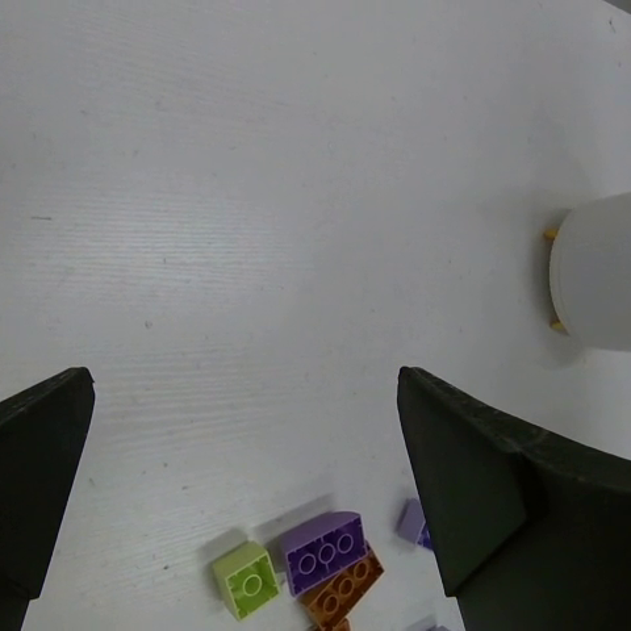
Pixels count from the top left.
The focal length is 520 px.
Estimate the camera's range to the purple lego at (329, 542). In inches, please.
Roughly 13.7in

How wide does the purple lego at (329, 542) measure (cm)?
Roughly 3.9cm

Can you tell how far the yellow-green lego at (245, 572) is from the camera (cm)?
Roughly 31.7cm

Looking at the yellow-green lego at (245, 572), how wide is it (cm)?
Roughly 3.5cm

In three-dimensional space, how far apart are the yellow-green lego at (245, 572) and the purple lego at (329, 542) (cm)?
Roughly 6.5cm

